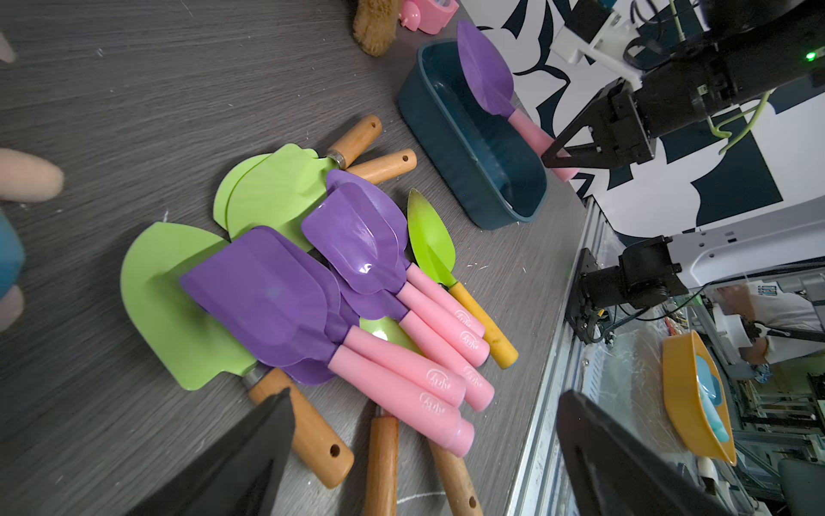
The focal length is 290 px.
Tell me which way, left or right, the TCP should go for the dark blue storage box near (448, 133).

Right, judging by the image.

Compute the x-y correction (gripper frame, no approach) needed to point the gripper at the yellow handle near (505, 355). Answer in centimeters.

The sideways and vertical offset from the gripper's axis to the yellow handle near (505, 355) is 9.0 centimeters right and 14.3 centimeters down.

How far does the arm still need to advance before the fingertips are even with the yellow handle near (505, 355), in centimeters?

16.0 centimeters or so.

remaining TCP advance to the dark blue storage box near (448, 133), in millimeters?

288 millimeters along the approach axis.

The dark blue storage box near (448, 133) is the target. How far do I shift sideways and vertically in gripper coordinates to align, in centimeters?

The in-plane displacement from the gripper axis to the dark blue storage box near (448, 133) amounts to 3.3 centimeters right and 4.9 centimeters up.

